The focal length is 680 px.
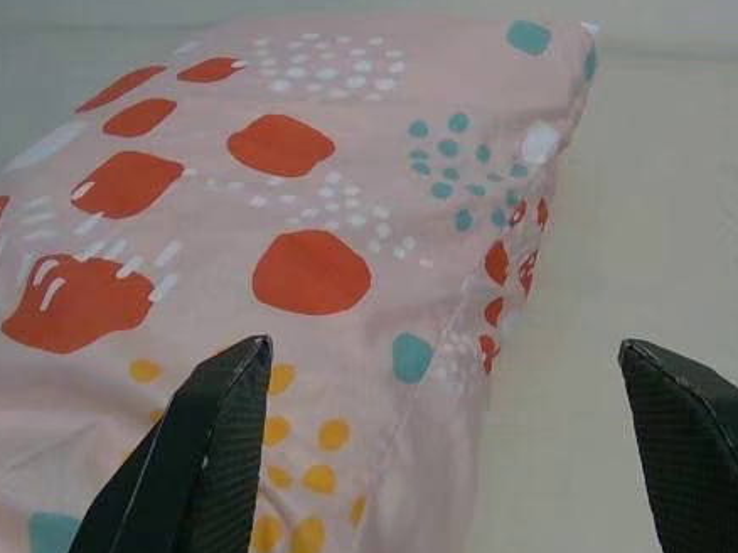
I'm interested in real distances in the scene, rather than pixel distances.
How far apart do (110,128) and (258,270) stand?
6.67 inches

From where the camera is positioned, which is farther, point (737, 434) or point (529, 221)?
point (529, 221)

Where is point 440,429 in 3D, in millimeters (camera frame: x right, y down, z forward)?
(33, 69, 312)

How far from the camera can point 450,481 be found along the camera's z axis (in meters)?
0.312

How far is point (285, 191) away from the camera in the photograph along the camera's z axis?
0.374 m

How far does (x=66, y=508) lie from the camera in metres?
0.253

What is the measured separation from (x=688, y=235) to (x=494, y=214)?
0.278m

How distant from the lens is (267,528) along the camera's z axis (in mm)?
253

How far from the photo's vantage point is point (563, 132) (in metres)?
0.505

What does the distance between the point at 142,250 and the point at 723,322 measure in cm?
43.8

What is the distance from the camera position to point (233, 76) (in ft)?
1.517

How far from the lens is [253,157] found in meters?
0.394

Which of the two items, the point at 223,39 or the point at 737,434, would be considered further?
the point at 223,39

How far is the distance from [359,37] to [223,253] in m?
0.249

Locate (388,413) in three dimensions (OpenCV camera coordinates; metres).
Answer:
(0.008, 0.057, 0.288)

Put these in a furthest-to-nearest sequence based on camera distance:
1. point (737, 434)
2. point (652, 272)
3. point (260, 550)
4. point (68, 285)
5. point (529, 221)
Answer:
point (652, 272), point (529, 221), point (68, 285), point (260, 550), point (737, 434)

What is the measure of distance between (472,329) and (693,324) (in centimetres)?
25.7

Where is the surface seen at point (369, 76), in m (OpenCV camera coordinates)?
(0.001, -0.136, 0.464)

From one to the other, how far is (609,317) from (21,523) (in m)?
0.421

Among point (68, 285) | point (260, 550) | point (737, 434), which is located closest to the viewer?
point (737, 434)

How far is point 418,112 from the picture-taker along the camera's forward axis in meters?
0.445

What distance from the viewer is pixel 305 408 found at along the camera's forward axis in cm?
28.3
